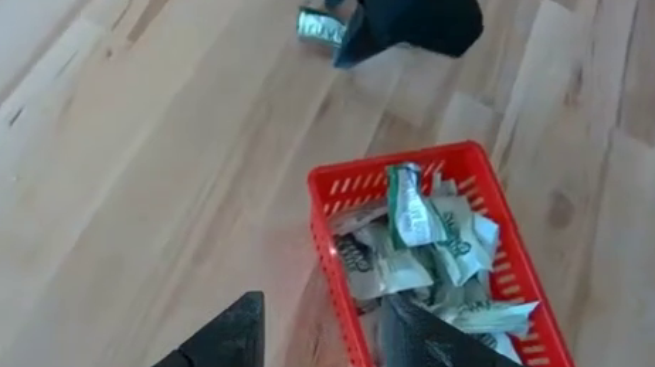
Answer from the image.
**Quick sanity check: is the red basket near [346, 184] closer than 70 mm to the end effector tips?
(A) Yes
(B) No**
B

